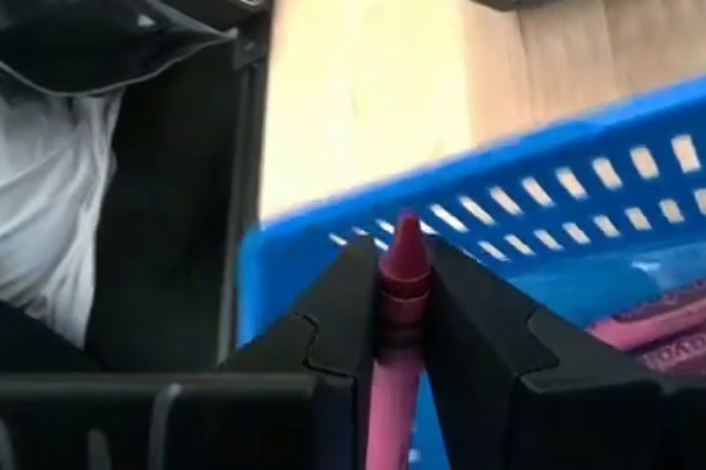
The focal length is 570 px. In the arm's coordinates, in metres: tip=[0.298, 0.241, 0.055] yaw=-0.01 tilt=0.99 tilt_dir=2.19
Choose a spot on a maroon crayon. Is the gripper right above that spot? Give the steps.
Maroon crayon: pixel (397, 321)
Going straight down, the gripper lands at: (544, 292)
Gap right in the picture ≈ 0.008 m (as if seen from straight overhead; perspective puts the point's pixel left of the landing spot)
Gap up in the picture ≈ -0.014 m
Picture right, in the arm's axes = (cos(yaw), sin(yaw)) = (cos(-0.01), sin(-0.01)) = (1.000, -0.010)
Picture up, in the arm's axes = (-sin(yaw), cos(yaw)) = (0.010, 1.000)
Move = gap right × picture right + gap up × picture up = 0.008 × (1.000, -0.010) + (-0.014) × (0.010, 1.000) = (0.008, -0.014) m
New position = tip + move = (0.298, 0.241) + (0.008, -0.014) = (0.306, 0.227) m
Length of the move = √(0.008² + (-0.014)²) = 0.016 m
Lined up (within 0.02 m)? 0.016 < 0.02, so yes
